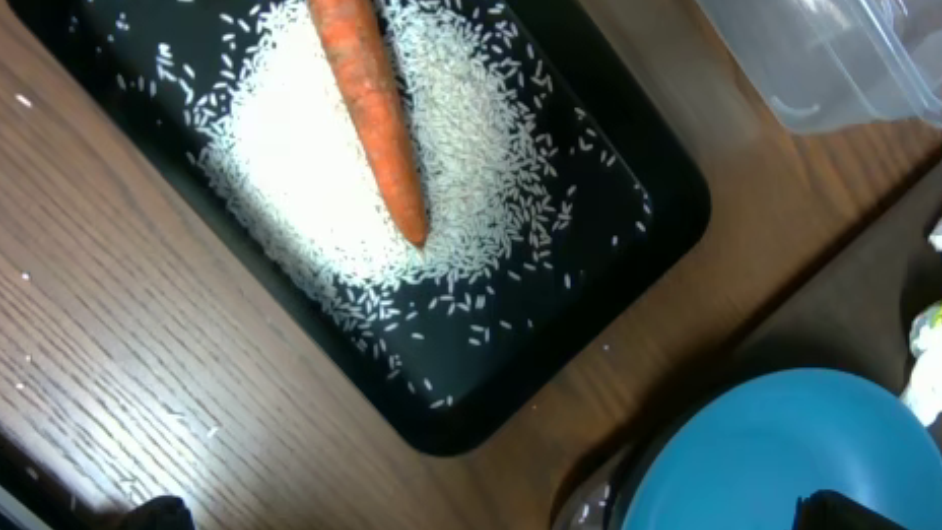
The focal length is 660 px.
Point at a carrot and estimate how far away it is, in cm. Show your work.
Pixel: (344, 13)
Opposite edges: (350, 112), (398, 93)
Apparent size = √((398 − 350)² + (112 − 93)²) = 52 px
Real size ≈ 2.3 cm
Distance from the camera = focal length × real size ÷ apparent size = 660 × 2.3 ÷ 52 = 29.2 cm
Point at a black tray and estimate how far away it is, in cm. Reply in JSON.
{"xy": [640, 200], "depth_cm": 34.4}
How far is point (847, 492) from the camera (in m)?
0.38
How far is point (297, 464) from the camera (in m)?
0.31
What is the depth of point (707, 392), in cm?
35.9
